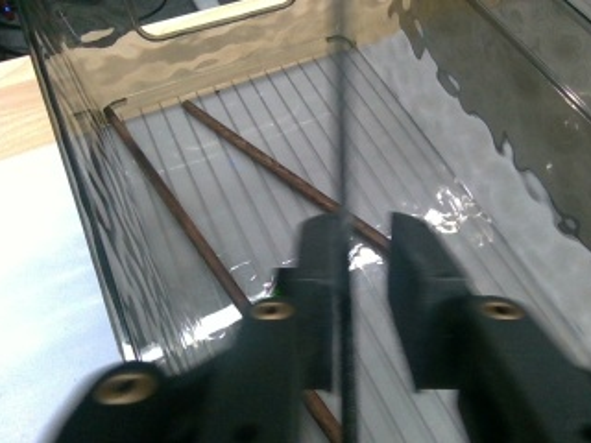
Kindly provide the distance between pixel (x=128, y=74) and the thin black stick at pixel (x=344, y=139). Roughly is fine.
115 mm.
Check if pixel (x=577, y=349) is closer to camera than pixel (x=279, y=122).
Yep.
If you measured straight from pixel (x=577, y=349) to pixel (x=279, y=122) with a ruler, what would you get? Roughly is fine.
176 mm.
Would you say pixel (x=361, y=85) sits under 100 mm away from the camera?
Nope.
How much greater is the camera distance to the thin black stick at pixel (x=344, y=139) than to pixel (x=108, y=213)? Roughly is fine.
80 mm.
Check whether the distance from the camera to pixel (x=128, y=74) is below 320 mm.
Yep.
